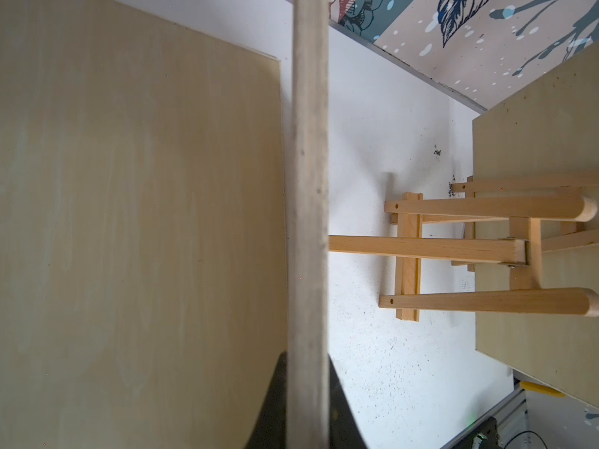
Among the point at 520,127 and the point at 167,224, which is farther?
the point at 520,127

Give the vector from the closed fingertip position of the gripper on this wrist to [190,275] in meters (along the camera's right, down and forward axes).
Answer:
(-0.117, 0.002, 0.174)

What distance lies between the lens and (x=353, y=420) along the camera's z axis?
0.07 meters

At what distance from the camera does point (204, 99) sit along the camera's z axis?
0.953 feet

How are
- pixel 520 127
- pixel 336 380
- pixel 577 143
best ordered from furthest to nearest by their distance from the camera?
pixel 520 127
pixel 577 143
pixel 336 380

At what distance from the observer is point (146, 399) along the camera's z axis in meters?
0.24

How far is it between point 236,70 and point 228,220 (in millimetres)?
176

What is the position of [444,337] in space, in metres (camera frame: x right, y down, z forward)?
(0.302, 0.219, 0.525)

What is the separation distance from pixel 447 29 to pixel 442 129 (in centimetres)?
18.0

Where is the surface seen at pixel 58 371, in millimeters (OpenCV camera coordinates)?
(-201, 115, 215)

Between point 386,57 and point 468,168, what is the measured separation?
0.33m

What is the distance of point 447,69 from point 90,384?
2.553ft

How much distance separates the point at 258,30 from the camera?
1.091ft

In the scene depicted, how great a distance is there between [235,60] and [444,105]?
502 millimetres

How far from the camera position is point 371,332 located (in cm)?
41.6

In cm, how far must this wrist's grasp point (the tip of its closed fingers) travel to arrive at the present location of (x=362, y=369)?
36.0

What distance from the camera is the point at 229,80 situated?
307 millimetres

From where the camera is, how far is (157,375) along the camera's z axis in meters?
0.25

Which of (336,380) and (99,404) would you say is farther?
(99,404)

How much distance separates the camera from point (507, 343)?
0.43 meters

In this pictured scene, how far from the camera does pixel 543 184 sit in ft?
1.23

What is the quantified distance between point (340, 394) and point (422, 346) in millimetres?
500

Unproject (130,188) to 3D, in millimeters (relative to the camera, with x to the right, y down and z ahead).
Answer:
(-165, -33, 249)

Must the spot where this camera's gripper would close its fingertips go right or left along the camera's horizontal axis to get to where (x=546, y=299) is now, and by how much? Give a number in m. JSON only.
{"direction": "right", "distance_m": 0.183}

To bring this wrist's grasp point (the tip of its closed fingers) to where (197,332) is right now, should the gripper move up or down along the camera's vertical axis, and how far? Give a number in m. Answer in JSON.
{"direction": "down", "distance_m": 0.058}

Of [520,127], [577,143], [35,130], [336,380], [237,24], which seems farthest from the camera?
[520,127]

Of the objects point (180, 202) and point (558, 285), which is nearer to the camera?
point (180, 202)
